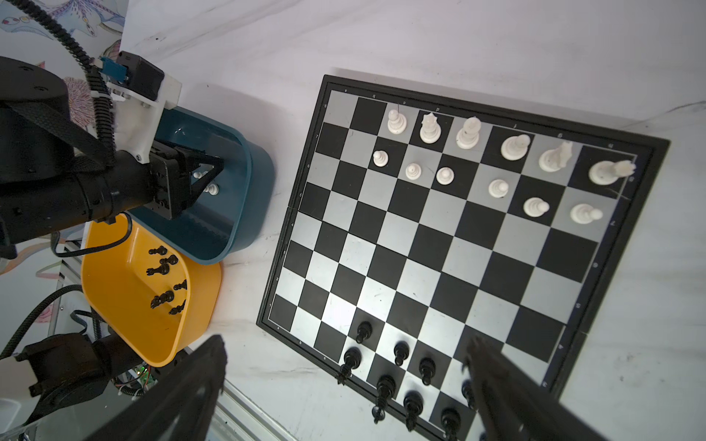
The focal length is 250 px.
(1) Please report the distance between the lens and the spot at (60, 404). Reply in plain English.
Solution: The distance from the camera to the spot at (60, 404) is 33 cm.
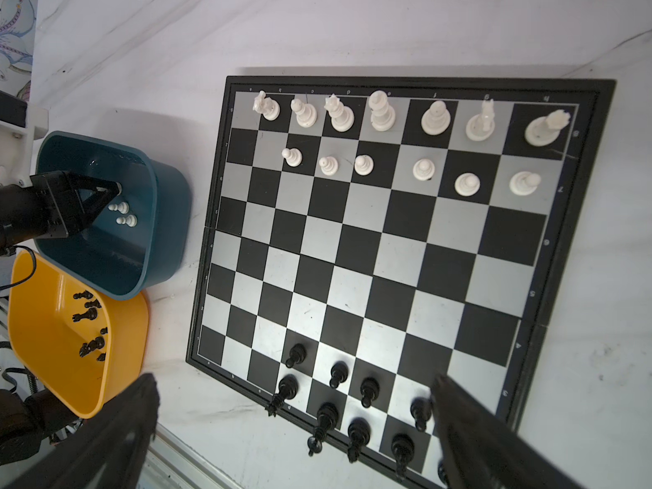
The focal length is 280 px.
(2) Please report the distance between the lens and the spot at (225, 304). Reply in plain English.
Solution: The distance from the camera to the spot at (225, 304) is 31 cm.
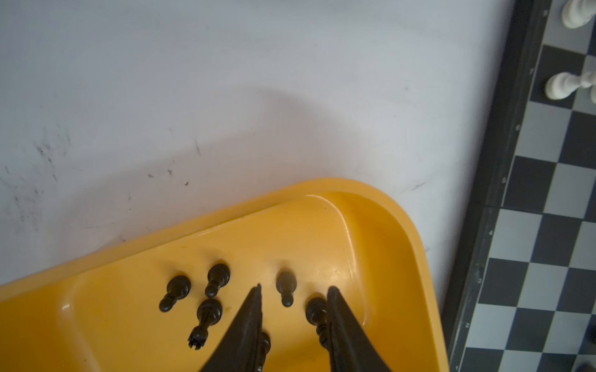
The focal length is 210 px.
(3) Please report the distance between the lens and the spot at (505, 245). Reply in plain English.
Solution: The distance from the camera to the spot at (505, 245) is 16 cm.
